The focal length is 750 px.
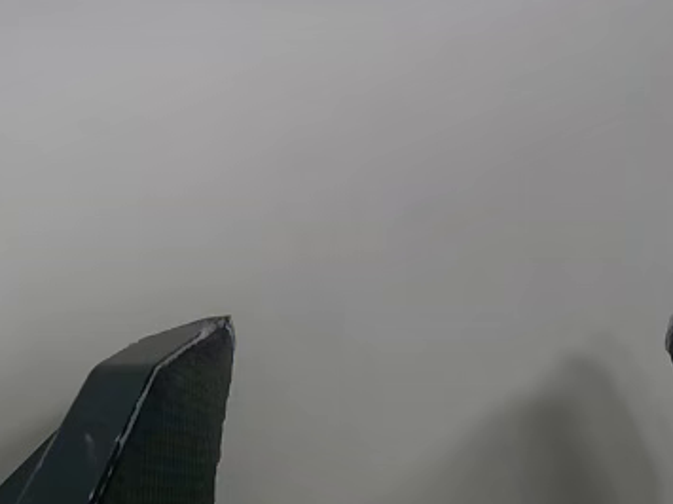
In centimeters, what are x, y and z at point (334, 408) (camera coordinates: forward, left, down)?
(10.8, 0.0, 2.3)

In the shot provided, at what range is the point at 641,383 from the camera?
0.350 feet

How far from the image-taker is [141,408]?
0.235ft

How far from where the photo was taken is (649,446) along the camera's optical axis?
0.329 feet

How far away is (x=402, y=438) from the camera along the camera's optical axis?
105 millimetres

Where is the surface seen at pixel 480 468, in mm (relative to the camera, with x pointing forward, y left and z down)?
(102, -20, 30)

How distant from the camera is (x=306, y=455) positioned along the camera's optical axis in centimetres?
10.3

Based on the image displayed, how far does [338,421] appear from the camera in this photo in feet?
0.35

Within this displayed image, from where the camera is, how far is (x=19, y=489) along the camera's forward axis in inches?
2.51

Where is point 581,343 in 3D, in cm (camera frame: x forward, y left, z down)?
(11.2, -3.7, 1.4)

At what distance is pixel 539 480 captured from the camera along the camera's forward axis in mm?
100

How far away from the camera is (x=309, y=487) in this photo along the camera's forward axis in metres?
0.10
